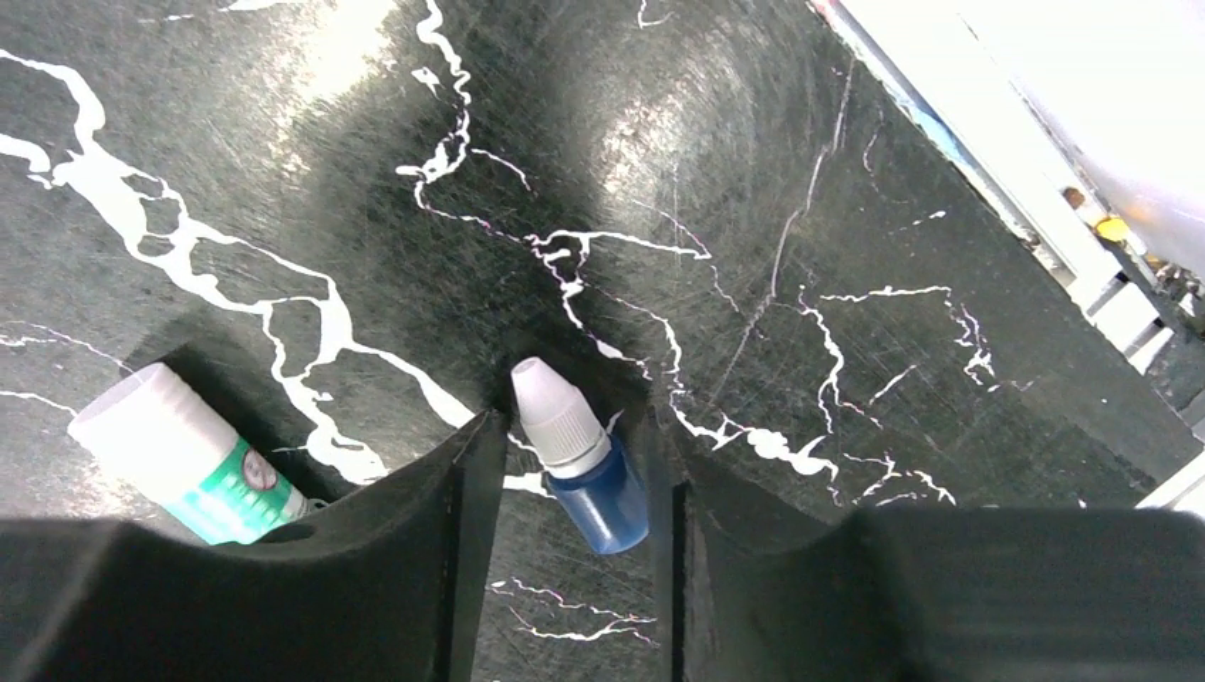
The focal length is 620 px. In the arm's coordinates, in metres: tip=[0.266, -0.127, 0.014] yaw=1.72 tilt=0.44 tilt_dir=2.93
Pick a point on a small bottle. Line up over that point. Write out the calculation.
Small bottle: pixel (596, 486)
Spot straight below the gripper: (571, 420)
Offset right in the picture ≈ 0.005 m
Offset up in the picture ≈ -0.013 m
Picture right, in the arm's axes = (cos(yaw), sin(yaw)) = (cos(1.72), sin(1.72)) = (-0.149, 0.989)
Picture up, in the arm's axes = (-sin(yaw), cos(yaw)) = (-0.989, -0.149)
Move = offset right · picture right + offset up · picture up = 0.005 · (-0.149, 0.989) + (-0.013) · (-0.989, -0.149) = (0.012, 0.007) m
Target = tip + move = (0.266, -0.127) + (0.012, 0.007) = (0.278, -0.120) m
Length of the move = √(0.012² + 0.007²) = 0.014 m
Already lined up (within 0.02 m)? 0.014 < 0.02, so yes
